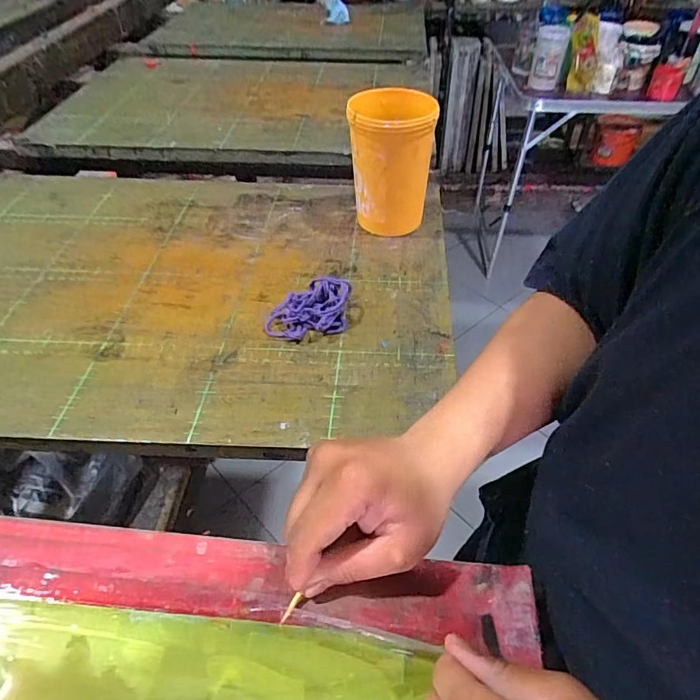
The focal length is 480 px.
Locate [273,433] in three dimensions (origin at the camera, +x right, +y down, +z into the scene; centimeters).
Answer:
(-5.6, 6.3, 35.9)

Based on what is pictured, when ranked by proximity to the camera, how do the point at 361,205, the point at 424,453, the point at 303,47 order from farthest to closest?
the point at 303,47, the point at 361,205, the point at 424,453

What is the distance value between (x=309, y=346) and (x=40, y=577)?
9.72 inches

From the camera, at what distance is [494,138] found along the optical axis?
247.3 centimetres

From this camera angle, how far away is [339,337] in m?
0.433

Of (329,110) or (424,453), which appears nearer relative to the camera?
(424,453)

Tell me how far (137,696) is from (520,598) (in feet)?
0.630

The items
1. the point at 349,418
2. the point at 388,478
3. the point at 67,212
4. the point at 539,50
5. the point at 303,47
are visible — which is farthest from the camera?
the point at 539,50

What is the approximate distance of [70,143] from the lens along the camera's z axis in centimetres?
76.2

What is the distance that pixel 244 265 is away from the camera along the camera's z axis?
20.37 inches

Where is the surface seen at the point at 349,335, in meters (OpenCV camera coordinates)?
(0.001, -0.012, 0.435)

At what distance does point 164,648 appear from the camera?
0.739ft

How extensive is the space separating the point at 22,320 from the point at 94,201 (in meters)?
0.221

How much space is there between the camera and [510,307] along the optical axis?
2098 millimetres

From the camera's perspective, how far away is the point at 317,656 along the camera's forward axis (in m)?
0.223

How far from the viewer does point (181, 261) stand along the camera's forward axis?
524mm

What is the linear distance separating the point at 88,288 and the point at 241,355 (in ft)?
0.638

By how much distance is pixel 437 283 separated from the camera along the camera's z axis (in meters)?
0.487

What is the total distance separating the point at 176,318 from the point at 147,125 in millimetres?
504

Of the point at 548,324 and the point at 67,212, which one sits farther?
the point at 67,212

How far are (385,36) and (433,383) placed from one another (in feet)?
3.620

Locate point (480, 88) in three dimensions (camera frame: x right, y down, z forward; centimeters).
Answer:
(63.9, -125.5, 236.9)
